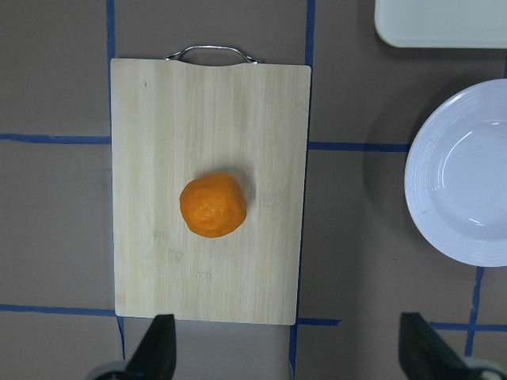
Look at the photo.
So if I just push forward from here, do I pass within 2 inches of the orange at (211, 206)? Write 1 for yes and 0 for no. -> 0
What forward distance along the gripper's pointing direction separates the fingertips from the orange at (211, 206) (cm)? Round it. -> approximately 24 centimetres
